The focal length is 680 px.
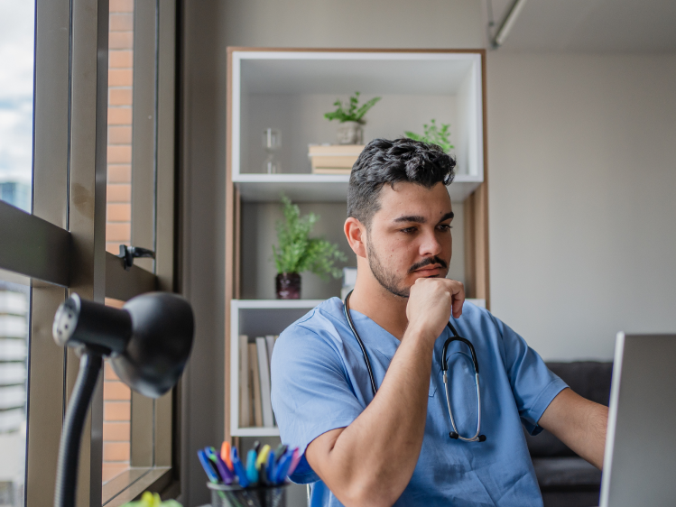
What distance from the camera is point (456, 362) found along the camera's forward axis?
148cm

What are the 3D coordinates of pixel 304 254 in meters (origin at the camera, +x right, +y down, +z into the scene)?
(-0.13, 0.01, 2.64)

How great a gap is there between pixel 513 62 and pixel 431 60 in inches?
41.5

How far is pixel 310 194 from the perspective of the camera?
108 inches

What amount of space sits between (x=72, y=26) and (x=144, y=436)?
147 cm

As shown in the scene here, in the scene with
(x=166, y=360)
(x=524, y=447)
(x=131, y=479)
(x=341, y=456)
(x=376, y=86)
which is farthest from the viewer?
(x=376, y=86)

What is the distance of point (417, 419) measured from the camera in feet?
3.78

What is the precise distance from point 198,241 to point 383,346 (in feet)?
5.21

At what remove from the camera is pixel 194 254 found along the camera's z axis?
2.88m

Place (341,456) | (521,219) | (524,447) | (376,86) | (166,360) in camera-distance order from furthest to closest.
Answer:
(521,219) → (376,86) → (524,447) → (341,456) → (166,360)

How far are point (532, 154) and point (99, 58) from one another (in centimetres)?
234

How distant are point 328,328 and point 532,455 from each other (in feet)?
6.45

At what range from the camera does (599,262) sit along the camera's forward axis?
10.9 ft

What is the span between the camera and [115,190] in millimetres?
2283

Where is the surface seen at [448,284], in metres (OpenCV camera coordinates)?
(0.23, 0.07, 1.42)

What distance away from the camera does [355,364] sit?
1430 millimetres

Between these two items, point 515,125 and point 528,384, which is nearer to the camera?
point 528,384

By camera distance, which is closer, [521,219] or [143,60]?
[143,60]

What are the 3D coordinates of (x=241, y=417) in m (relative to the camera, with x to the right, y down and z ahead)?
(-0.34, 0.58, 2.40)

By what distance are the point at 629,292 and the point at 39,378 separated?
110 inches

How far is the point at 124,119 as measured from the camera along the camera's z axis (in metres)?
2.32

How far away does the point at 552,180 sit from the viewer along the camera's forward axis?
3.37 metres

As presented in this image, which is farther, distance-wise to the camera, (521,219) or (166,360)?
(521,219)
